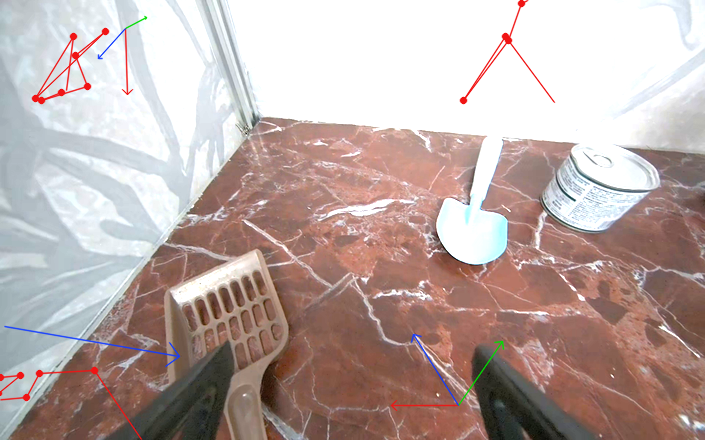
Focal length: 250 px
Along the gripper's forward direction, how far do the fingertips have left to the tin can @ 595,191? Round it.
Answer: About 17 cm, forward only.
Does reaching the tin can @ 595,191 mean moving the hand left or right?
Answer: Hmm, right.
